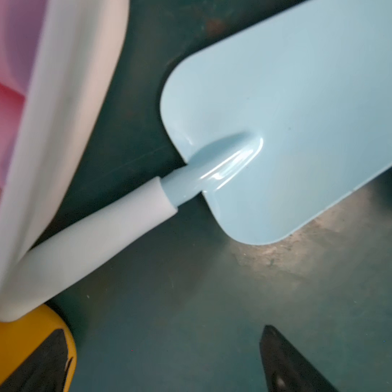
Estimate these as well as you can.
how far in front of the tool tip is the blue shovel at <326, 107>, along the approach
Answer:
Looking down the gripper's axis, the fingertips are behind the blue shovel at <326, 107> by 26 mm.
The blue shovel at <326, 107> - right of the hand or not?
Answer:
Yes.
